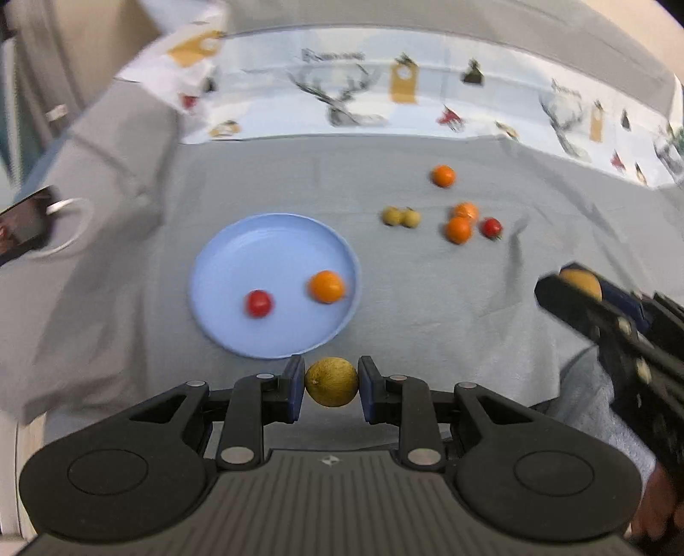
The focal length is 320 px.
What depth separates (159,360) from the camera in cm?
32.0

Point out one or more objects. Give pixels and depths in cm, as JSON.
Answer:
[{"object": "blue plate", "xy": [214, 261], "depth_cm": 37.7}, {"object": "red tomato", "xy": [259, 303], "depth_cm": 34.1}, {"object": "yellow-green fruit", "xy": [331, 382], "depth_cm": 12.6}, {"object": "printed backdrop", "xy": [342, 98], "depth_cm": 60.7}, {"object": "grey cloth", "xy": [428, 308], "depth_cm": 37.8}, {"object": "orange", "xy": [327, 286], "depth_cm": 35.6}]

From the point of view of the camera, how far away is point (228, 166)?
49.6cm

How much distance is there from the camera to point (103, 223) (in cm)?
27.4

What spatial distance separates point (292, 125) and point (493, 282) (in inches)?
18.19

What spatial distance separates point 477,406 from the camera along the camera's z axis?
80 millimetres

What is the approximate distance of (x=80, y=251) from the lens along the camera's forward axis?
0.783 feet

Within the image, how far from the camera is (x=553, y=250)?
43.0 cm

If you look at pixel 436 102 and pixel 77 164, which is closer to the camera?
pixel 77 164

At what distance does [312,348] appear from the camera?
32.4cm

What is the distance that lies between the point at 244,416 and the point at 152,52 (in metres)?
0.626

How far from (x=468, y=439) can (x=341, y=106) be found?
2.228ft

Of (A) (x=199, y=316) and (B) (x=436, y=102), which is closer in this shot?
(A) (x=199, y=316)

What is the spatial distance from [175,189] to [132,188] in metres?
0.129

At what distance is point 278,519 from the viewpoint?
1.67 inches

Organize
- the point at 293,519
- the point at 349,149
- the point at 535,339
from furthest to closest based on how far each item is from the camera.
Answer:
the point at 349,149 > the point at 535,339 > the point at 293,519

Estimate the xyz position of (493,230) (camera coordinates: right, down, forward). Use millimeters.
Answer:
(238, -83, 429)

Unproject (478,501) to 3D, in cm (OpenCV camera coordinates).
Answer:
(2.6, 3.9, 4.3)
